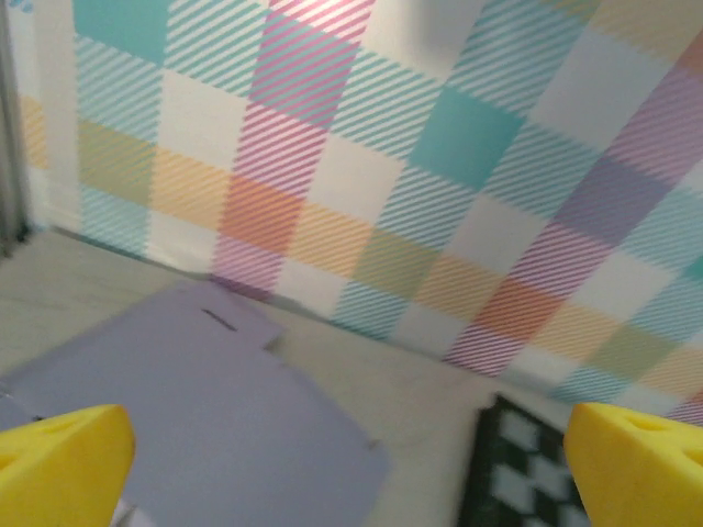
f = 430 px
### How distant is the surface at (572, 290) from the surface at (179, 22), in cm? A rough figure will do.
around 52 cm

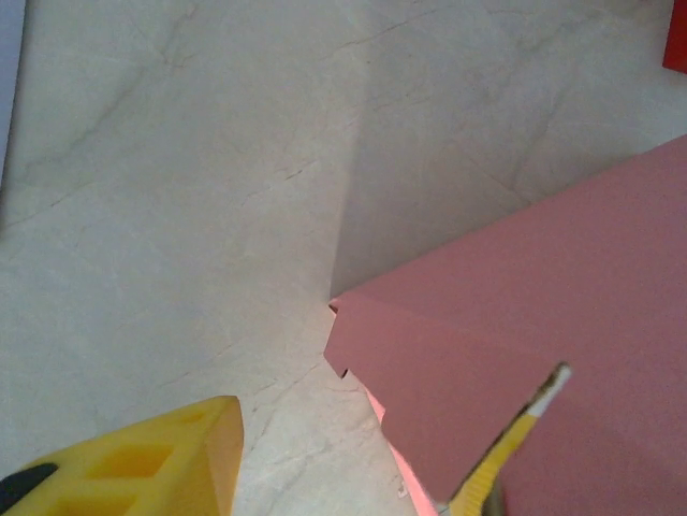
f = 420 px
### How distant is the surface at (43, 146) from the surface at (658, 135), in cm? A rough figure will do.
around 31 cm

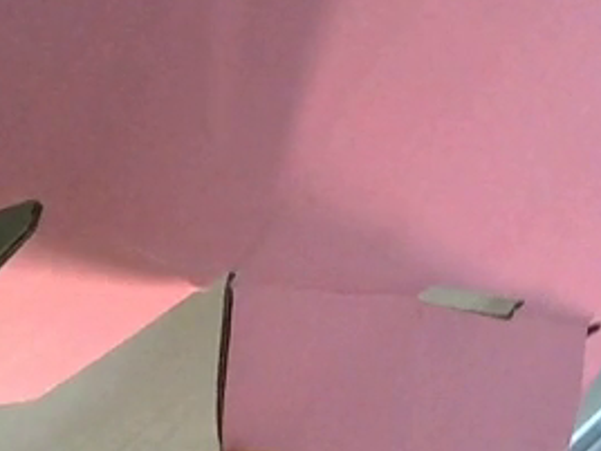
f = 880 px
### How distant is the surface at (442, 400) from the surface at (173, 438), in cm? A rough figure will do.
around 5 cm

